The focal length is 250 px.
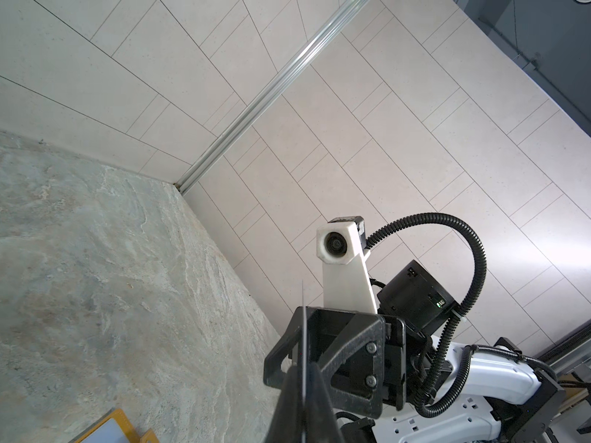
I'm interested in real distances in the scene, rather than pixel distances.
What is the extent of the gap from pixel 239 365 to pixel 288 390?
0.487 meters

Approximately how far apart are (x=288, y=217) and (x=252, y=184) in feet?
0.525

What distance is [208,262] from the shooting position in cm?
65.9

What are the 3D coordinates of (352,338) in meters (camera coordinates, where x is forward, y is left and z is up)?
(0.166, -0.040, -0.076)

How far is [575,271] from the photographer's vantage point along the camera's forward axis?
0.595 metres

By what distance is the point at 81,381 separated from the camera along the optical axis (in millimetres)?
280

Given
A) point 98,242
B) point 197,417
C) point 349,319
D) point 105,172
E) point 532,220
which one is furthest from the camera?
point 532,220

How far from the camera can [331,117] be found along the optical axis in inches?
30.12

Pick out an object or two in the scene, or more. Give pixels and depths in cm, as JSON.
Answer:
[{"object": "card holder", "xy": [114, 425], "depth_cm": 26.9}]

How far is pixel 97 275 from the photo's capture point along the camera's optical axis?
0.388 m

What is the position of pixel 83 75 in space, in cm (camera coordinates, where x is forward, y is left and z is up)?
(47.3, 38.0, 24.6)

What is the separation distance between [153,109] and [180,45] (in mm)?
149

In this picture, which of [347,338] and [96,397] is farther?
[96,397]

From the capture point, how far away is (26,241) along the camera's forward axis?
342 mm

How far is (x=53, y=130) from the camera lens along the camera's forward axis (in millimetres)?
505

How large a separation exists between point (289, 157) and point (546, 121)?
688 mm

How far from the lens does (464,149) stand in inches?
26.49

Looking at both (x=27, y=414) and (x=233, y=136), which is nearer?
(x=27, y=414)
